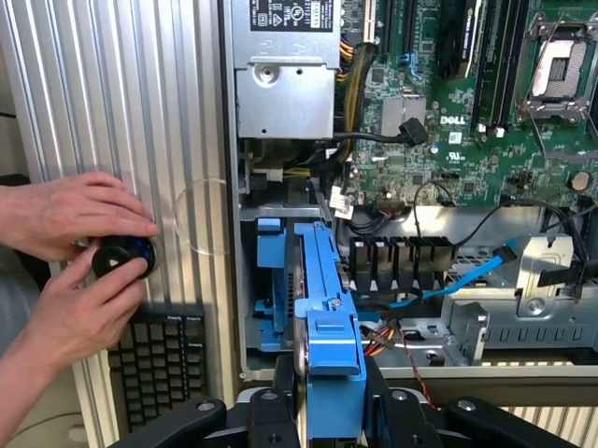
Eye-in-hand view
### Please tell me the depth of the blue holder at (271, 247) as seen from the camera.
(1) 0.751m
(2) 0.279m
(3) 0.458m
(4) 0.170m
2

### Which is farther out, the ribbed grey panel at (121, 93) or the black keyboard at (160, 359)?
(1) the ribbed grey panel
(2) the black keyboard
2

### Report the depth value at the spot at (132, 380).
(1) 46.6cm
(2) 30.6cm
1

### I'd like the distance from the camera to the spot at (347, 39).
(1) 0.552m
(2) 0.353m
2

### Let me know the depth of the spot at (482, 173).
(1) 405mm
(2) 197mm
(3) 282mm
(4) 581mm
1

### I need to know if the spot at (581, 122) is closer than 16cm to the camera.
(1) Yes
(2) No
2

